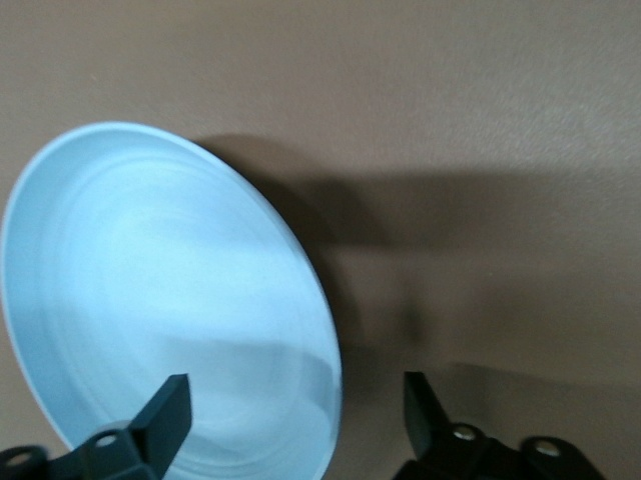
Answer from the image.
What two moves in the plane normal to the approach direction would put the TCP in line with the light blue plate seen at (150, 265), in cm? Number only. Count right and down as positive.

(-7.9, -4.3)

Distance of the light blue plate seen at (150, 265) from the lens, in cm? Number only.

20.2

